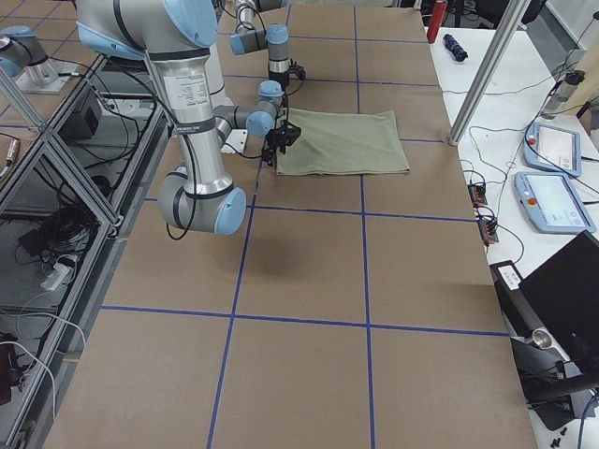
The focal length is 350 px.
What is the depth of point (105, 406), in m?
0.884
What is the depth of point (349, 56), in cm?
182.3
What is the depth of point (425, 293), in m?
1.062
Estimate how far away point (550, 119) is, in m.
1.689
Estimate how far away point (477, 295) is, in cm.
105.8
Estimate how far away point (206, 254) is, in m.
1.134
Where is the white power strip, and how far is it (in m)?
(59, 271), 1.848 m
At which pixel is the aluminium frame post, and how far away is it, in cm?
(513, 14), 101.4 cm
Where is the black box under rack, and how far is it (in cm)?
(81, 123), 242.1 cm
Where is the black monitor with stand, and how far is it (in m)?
(550, 314), 0.932 m
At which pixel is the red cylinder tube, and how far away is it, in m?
(437, 17), 1.989 m
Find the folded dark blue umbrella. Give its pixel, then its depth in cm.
(450, 43), 202.9 cm
